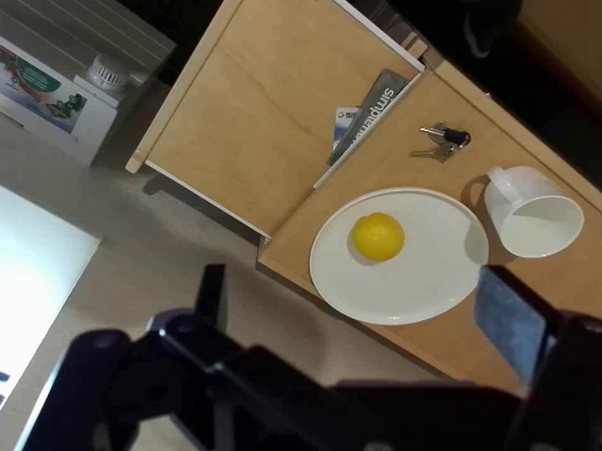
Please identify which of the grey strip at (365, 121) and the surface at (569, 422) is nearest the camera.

The surface at (569, 422), it seems.

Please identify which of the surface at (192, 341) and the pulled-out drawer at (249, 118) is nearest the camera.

The surface at (192, 341), it seems.

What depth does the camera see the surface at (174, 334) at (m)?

Roughly 0.110 m from the viewpoint.

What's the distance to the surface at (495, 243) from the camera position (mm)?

750 mm from the camera.

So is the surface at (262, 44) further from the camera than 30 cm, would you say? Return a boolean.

true

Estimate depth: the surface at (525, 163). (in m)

Approximately 0.665 m.

